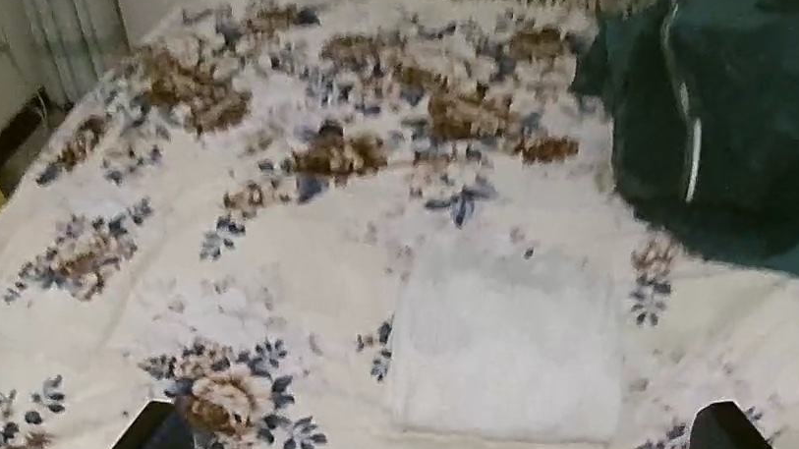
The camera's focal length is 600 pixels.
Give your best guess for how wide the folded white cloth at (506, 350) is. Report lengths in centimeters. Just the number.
26.8
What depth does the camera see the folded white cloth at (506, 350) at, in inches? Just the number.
26.1
